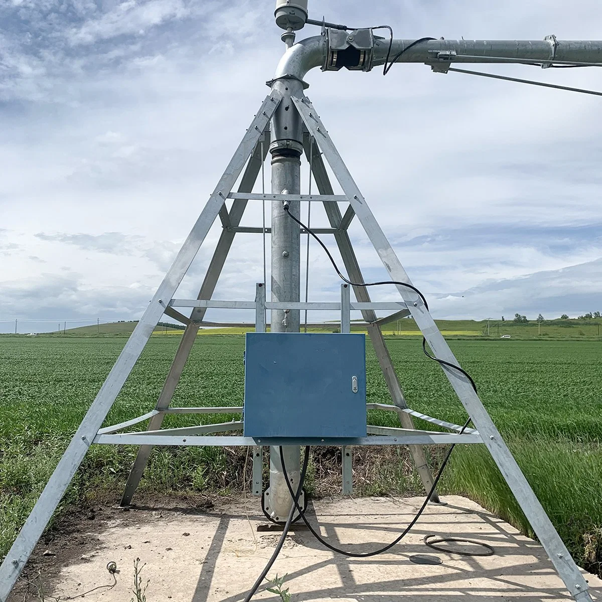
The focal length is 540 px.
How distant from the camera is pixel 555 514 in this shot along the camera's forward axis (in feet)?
12.0

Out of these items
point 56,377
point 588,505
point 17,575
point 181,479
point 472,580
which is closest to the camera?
point 17,575

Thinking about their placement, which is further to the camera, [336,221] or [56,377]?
[56,377]

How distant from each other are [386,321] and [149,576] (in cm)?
218

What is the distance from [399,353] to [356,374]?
31.6 metres

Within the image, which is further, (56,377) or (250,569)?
(56,377)

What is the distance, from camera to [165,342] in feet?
163

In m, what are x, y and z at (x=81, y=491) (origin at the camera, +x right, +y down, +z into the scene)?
(-1.82, 1.57, 4.47)

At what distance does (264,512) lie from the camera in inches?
149

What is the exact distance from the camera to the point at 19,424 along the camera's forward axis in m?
6.19

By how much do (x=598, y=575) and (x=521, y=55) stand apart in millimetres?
3442

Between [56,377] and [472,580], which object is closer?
[472,580]

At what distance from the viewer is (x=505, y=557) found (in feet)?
11.0

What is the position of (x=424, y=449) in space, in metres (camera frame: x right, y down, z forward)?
(1.06, 1.27, 4.62)

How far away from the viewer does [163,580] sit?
9.74 ft

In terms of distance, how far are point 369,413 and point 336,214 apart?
14.7ft

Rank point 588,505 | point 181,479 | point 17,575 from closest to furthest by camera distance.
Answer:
1. point 17,575
2. point 588,505
3. point 181,479

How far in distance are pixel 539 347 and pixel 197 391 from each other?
4002 cm

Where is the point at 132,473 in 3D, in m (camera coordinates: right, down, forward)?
(-1.29, 1.32, 4.14)

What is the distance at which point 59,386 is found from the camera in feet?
50.9

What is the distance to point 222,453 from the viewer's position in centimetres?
518

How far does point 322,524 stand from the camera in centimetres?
391

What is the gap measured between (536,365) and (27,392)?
2203 cm
